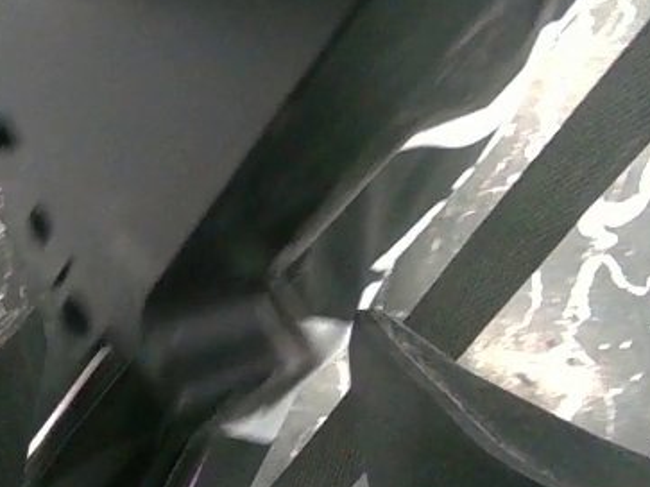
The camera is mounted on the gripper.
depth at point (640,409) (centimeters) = 34
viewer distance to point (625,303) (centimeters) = 34
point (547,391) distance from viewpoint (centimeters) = 34
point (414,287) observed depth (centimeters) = 33
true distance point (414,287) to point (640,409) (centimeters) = 10
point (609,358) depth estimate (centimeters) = 34
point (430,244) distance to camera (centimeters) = 33
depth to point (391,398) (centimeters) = 12
